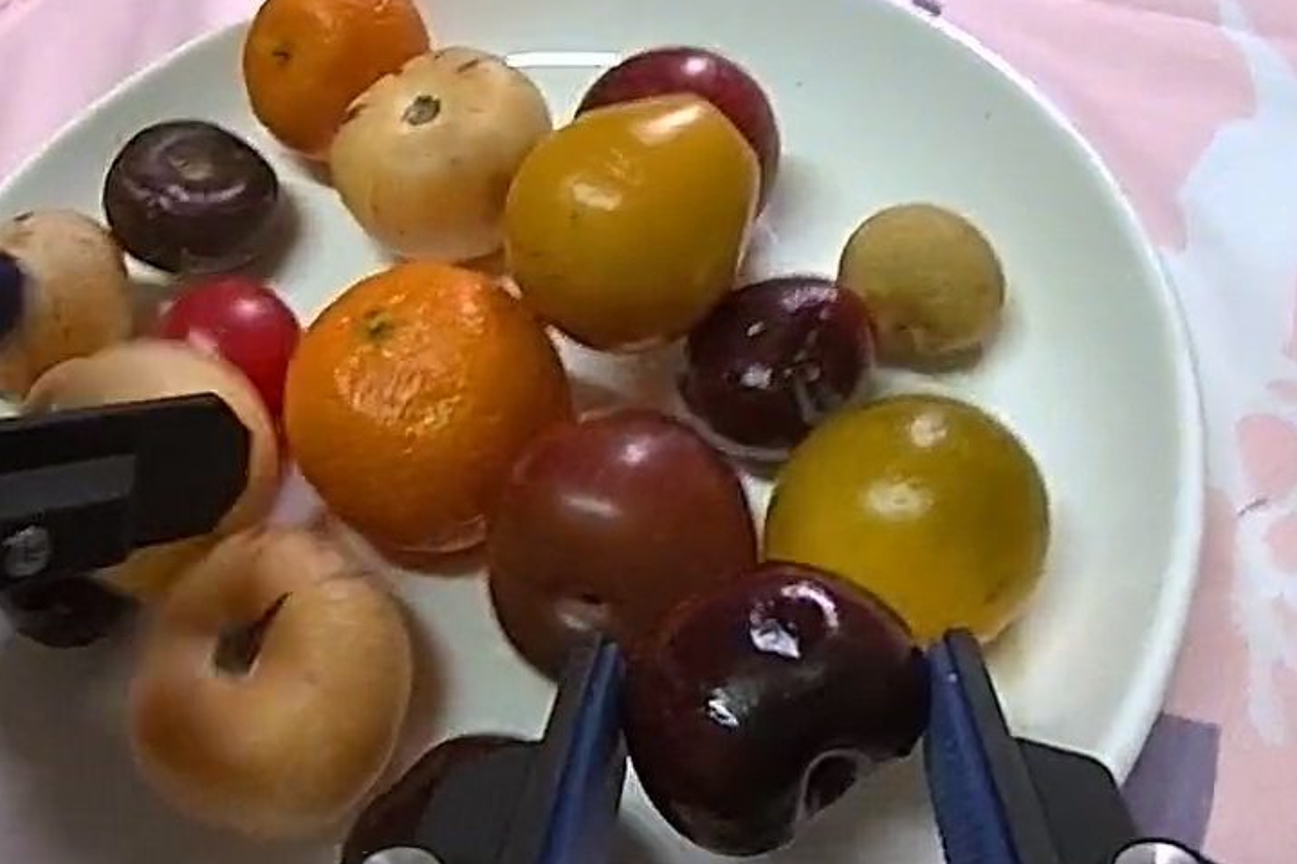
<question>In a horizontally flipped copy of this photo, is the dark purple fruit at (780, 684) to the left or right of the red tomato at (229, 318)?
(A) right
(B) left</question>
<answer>(B) left</answer>
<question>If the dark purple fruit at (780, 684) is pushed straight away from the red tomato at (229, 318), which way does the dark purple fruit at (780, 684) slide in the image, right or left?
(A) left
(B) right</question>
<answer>(B) right</answer>
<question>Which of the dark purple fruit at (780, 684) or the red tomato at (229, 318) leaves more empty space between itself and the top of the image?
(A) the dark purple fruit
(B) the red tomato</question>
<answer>(A) the dark purple fruit</answer>
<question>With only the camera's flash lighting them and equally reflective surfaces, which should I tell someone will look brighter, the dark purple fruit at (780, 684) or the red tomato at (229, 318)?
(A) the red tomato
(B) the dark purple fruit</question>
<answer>(B) the dark purple fruit</answer>
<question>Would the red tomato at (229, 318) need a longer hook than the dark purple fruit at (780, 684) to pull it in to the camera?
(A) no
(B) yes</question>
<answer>(B) yes</answer>
